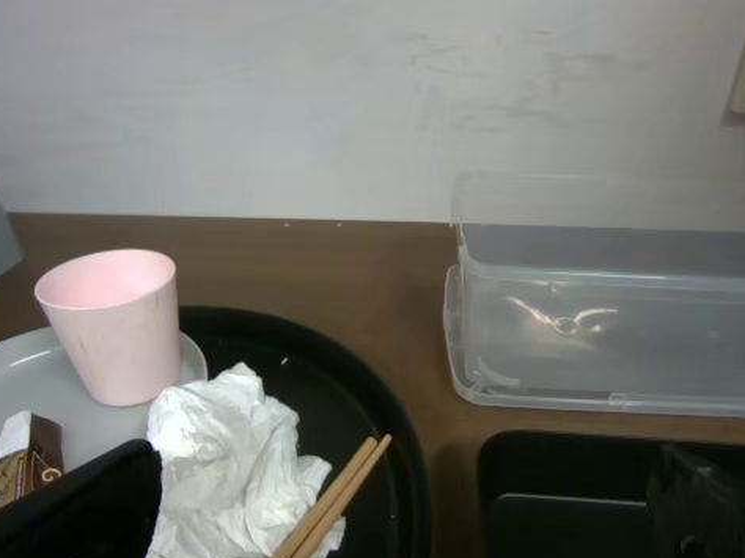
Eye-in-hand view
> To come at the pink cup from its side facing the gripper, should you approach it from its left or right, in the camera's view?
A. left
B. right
B
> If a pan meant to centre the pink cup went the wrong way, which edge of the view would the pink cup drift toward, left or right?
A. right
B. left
B
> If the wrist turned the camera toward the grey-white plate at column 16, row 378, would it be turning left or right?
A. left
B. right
A
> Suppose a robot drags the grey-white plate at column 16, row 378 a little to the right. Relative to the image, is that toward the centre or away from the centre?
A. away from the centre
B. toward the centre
B
